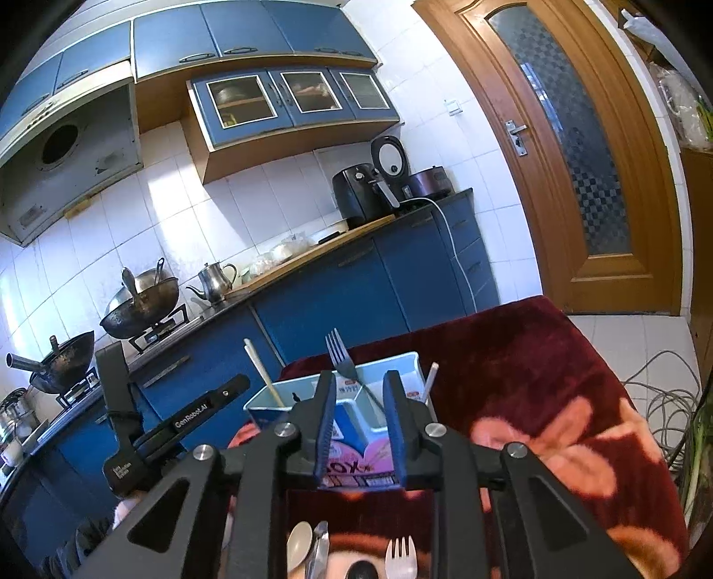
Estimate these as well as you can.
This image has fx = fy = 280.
[request] What's the distance to the spot at (452, 212) from the camera position?
[A] 2.240m [B] 1.205m [C] 0.648m [D] 0.348m
[reply] [B]
[request] How far away does the spot at (534, 333) sit from the point where this was shot?
[A] 0.747m [B] 0.504m [C] 0.340m [D] 1.106m
[reply] [C]
[request] For the spot at (175, 190) and the spot at (470, 365), which is farther from the camera?
[A] the spot at (470, 365) [B] the spot at (175, 190)
[reply] [B]
[request] the depth at the spot at (326, 258)?
[A] 0.540m [B] 0.809m
[reply] [B]
[request] I want to know how far the spot at (574, 256) is from the camera.
[A] 1.004m [B] 1.443m
[reply] [A]
[request] Range to the spot at (268, 168)?
[A] 1.184m [B] 0.307m [C] 0.603m
[reply] [A]
[request] How far are the spot at (452, 212) and the spot at (534, 333) from each other?
[A] 2.238m [B] 1.019m [C] 4.919m
[reply] [B]
